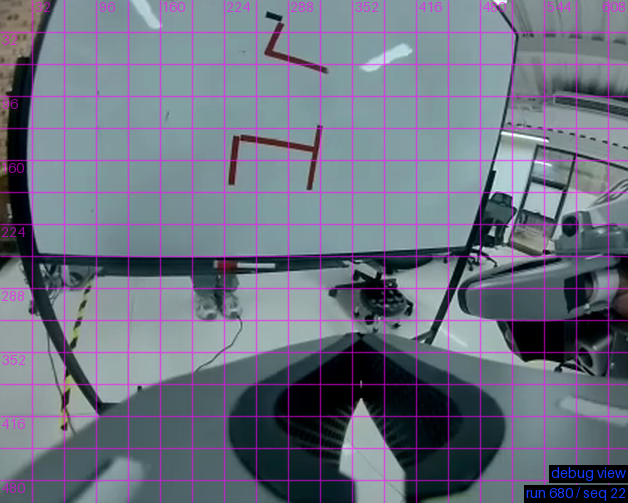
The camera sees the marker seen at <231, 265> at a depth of 0.415 m.
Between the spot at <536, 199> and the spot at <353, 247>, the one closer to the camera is the spot at <353, 247>.
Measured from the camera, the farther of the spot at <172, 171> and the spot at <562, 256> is the spot at <172, 171>.
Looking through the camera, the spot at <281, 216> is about 0.432 m away.
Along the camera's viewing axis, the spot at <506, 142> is 3.384 m out.
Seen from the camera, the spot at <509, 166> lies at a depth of 3.444 m.
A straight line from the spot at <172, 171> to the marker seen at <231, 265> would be 0.187 m long.
